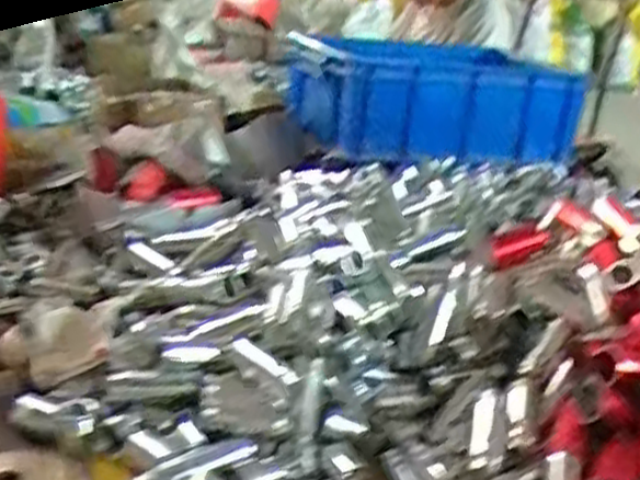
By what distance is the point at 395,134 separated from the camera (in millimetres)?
1143

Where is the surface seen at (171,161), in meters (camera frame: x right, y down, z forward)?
(-0.188, -0.099, 1.085)

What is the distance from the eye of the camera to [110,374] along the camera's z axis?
689mm

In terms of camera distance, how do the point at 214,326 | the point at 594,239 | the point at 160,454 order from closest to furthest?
1. the point at 160,454
2. the point at 214,326
3. the point at 594,239

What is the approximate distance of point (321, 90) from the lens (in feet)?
3.856

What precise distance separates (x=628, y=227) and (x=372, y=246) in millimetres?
256

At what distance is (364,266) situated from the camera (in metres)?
0.758

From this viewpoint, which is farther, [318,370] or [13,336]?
[13,336]

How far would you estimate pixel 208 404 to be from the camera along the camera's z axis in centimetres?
65.0

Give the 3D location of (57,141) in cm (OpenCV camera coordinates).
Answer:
(-31.9, -11.9, 104.3)

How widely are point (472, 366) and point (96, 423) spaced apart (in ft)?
1.005

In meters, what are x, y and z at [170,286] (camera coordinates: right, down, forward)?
(-0.139, 0.043, 0.797)

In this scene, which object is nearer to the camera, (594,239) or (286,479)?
(286,479)

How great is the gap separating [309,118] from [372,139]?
0.325ft

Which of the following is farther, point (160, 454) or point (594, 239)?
point (594, 239)

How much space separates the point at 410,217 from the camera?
2.859 ft

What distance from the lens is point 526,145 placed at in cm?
123.7

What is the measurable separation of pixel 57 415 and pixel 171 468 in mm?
106

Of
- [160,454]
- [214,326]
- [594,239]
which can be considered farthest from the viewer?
[594,239]

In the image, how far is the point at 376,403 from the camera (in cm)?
69.8

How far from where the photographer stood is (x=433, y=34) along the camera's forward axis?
2172 mm

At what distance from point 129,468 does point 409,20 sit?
5.824 ft

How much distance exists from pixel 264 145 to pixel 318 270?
46.2cm
